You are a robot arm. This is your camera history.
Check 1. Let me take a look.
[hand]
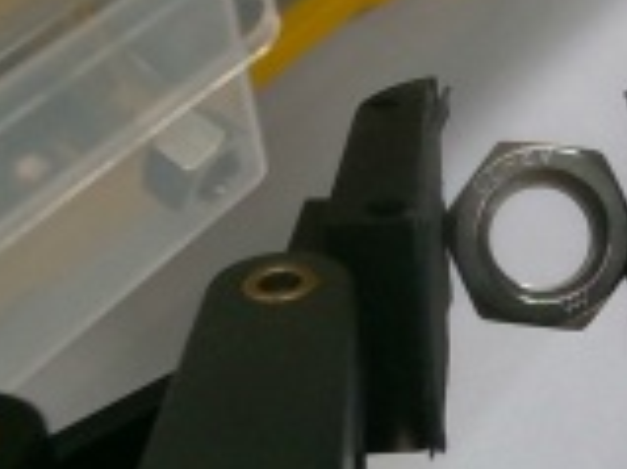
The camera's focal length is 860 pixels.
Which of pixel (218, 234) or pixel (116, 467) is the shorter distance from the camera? pixel (116, 467)
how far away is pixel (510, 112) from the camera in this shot around 33.8cm
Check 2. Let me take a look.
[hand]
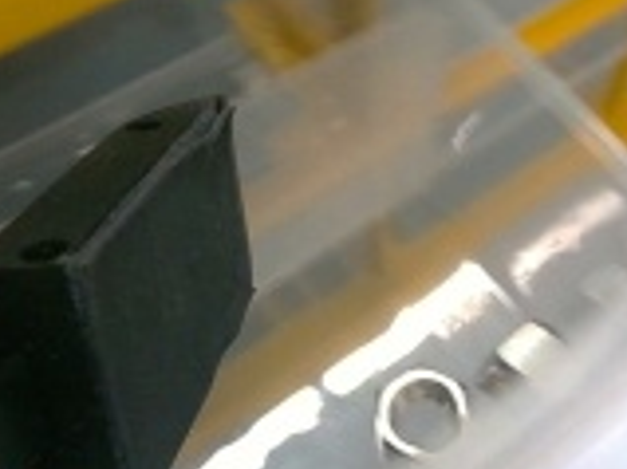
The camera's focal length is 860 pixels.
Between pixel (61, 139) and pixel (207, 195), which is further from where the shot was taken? pixel (61, 139)
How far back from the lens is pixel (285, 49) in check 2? around 26.3cm
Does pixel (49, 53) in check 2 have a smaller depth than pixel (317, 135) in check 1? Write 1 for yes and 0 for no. 1
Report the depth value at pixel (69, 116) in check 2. around 26.4cm
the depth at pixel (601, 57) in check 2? around 28.0cm
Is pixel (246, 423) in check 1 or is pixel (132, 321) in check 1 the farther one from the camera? pixel (132, 321) in check 1
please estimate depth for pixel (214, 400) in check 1 around 6.7cm
